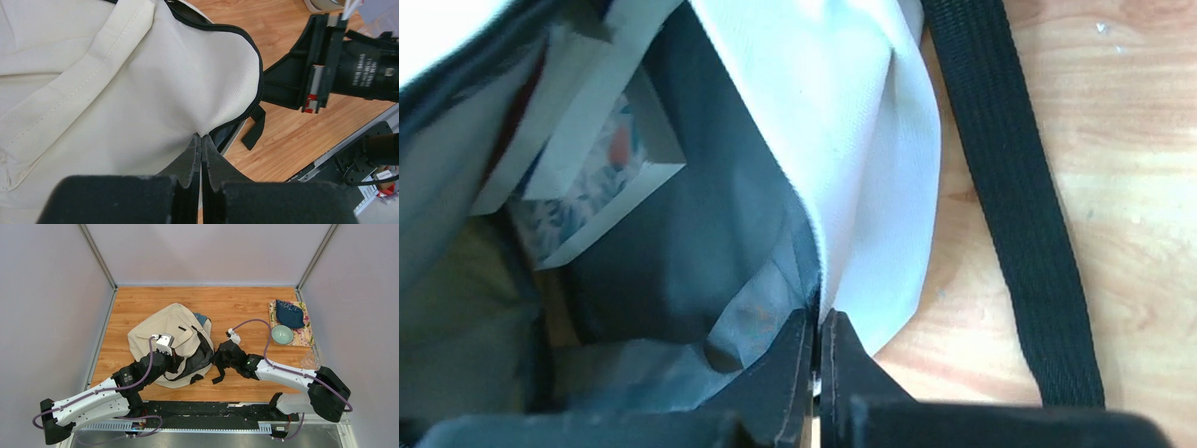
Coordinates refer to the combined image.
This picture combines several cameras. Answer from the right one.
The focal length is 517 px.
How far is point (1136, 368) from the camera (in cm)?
17.4
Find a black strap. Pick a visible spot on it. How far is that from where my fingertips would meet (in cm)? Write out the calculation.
Where the fingertips would meet: at (795, 326), depth ≈ 14.9 cm
Black strap: at (1015, 184), depth ≈ 18.3 cm
Forward = object depth - fingertip depth = 18.3 - 14.9 = 3.4 cm
Right of the fingertips ≈ 7.7 cm
Down from the fingertips ≈ -4.7 cm
Straight-line distance = √(forward² + right² + down²) = √(3.4² + 7.7² + (-4.7)²) = 9.6 cm
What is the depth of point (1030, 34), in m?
0.17
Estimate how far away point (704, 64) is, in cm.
24.8
